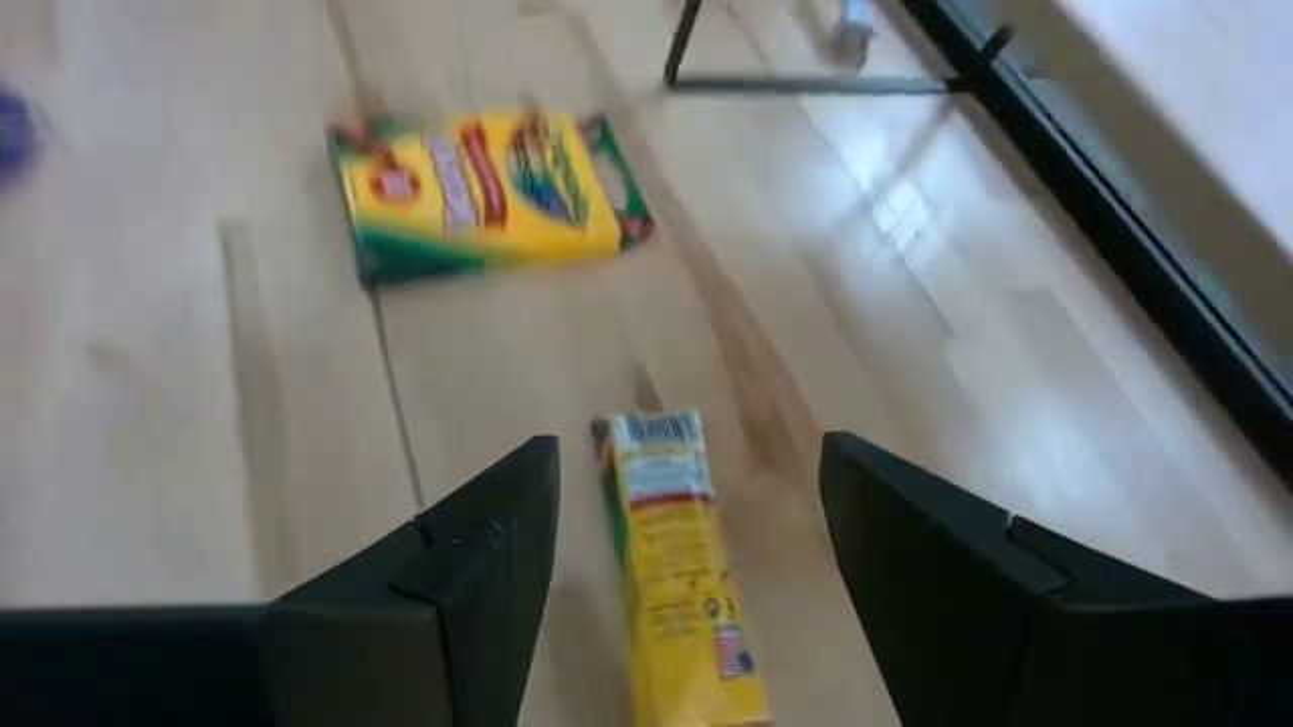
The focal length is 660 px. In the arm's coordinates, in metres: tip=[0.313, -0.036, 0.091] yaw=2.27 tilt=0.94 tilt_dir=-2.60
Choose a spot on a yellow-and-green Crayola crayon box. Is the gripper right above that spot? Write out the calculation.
Yellow-and-green Crayola crayon box: at (477, 194)
Spot straight below the gripper: (609, 602)
Gap right in the picture ≈ -0.056 m
Gap up in the picture ≈ 0.143 m
Picture right, in the arm's axes = (cos(yaw), sin(yaw)) = (cos(2.27), sin(2.27)) = (-0.644, 0.765)
Picture up, in the arm's axes = (-sin(yaw), cos(yaw)) = (-0.765, -0.644)
Move = gap right * picture right + gap up * picture up = -0.056 * (-0.644, 0.765) + 0.143 * (-0.765, -0.644) = (-0.073, -0.135) m
Target = tip + move = (0.313, -0.036) + (-0.073, -0.135) = (0.240, -0.171) m
Distance to move = sqrt((-0.073)^2 + (-0.135)^2) = 0.153 m
Lined up (within 0.02 m)? 0.153 >= 0.02, so no
